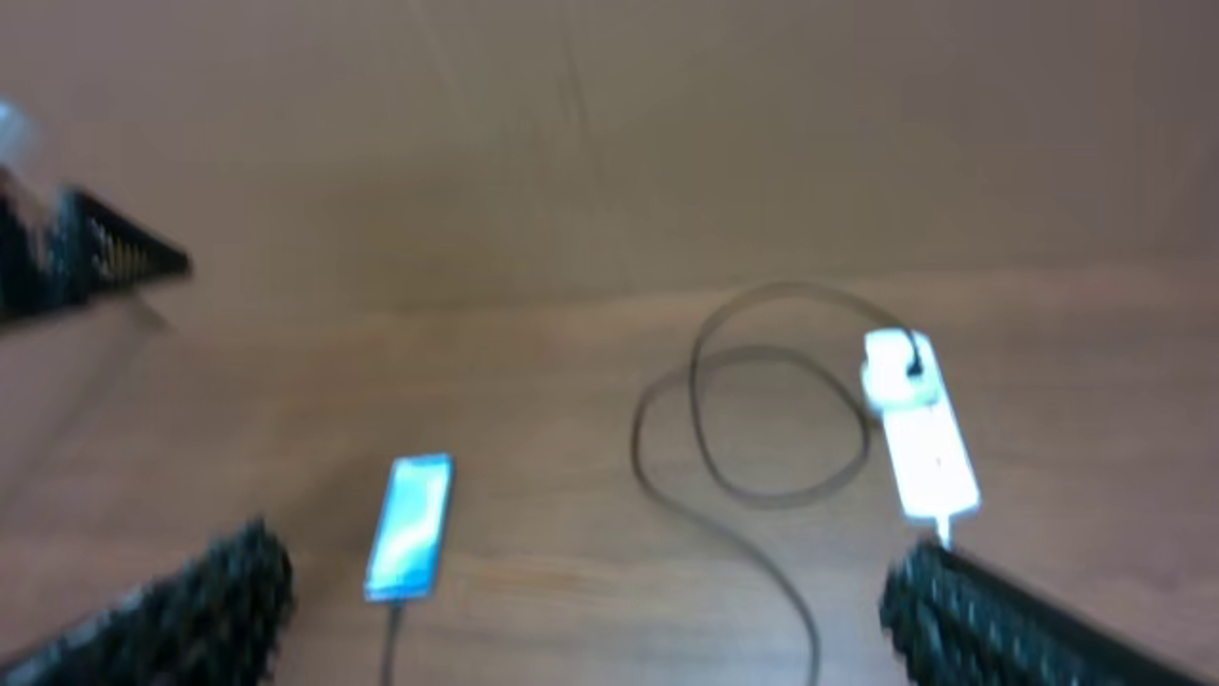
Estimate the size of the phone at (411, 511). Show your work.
True size ~ 16.6 cm
Endpoints: (397, 601), (421, 457)
Size in pixels = sqrt((421 - 397)**2 + (601 - 457)**2) = 146 px
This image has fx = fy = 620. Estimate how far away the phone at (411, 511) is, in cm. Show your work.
Depth = focal length * true size / size in pixels = 620 * 16.6 / 146 = 70.5 cm
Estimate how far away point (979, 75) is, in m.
0.585
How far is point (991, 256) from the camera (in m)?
0.729
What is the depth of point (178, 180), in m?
0.832
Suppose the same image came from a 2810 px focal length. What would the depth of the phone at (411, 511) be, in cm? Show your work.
Depth = focal length * true size / size in pixels = 2810 * 16.6 / 146 = 319.5 cm
